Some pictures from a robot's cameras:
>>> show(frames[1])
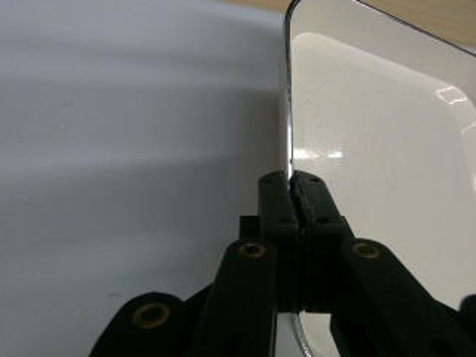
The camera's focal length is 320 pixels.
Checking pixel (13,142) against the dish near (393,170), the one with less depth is pixel (13,142).
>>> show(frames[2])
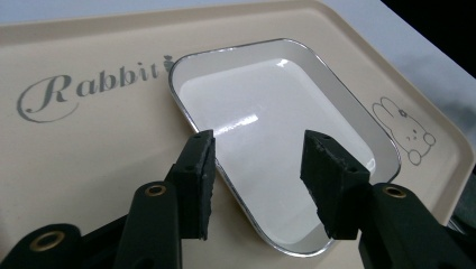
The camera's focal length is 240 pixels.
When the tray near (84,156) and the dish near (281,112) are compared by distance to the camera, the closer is the tray.
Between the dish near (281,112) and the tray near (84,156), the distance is 6 inches.
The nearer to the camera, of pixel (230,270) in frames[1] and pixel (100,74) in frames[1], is pixel (230,270) in frames[1].
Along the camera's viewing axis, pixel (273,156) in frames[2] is 7 inches out.
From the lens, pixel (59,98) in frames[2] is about 6 inches away.
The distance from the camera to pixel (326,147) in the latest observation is 3 inches.
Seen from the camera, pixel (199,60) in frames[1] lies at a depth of 7 inches.
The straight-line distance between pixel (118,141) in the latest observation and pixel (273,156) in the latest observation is 4 inches.
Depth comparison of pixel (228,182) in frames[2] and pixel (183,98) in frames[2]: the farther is pixel (183,98) in frames[2].
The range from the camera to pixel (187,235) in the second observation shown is 3 inches.
